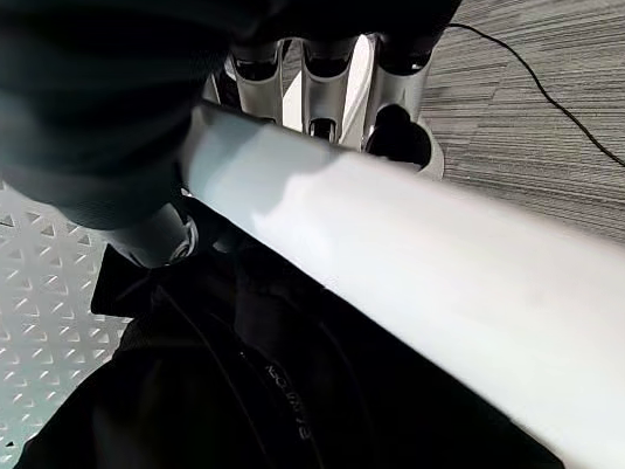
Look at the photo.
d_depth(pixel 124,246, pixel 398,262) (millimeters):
30
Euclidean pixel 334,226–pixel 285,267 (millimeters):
52
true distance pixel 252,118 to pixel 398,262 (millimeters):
48
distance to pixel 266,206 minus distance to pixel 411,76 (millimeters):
-21
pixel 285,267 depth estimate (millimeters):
115
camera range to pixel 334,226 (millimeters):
66
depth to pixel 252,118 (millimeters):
85
